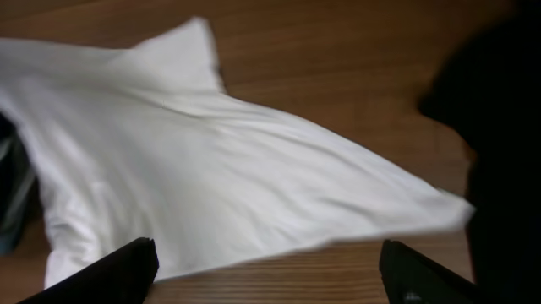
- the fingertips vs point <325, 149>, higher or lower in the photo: lower
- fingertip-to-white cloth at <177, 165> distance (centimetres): 40.3
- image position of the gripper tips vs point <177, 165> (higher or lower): lower
